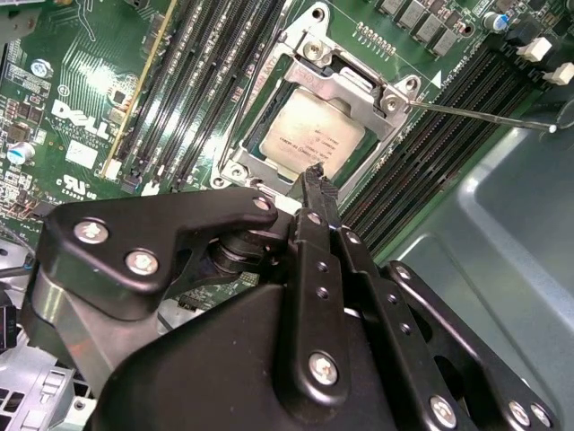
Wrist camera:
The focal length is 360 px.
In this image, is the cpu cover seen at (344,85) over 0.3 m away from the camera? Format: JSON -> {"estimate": false}
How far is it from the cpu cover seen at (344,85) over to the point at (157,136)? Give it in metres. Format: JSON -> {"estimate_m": 0.093}
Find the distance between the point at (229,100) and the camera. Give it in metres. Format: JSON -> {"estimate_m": 0.168}
